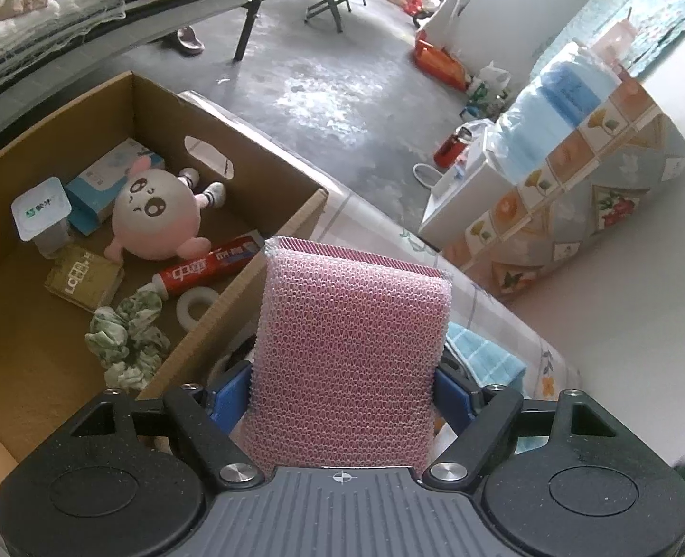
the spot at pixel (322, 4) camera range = 1630 millimetres
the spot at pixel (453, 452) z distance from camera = 66 millimetres
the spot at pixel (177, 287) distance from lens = 302 millimetres
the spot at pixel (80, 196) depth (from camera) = 298 millimetres
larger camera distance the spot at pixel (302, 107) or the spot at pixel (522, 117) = the spot at pixel (302, 107)
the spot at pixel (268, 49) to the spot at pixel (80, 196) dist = 1359 millimetres
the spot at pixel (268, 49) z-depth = 1304 millimetres
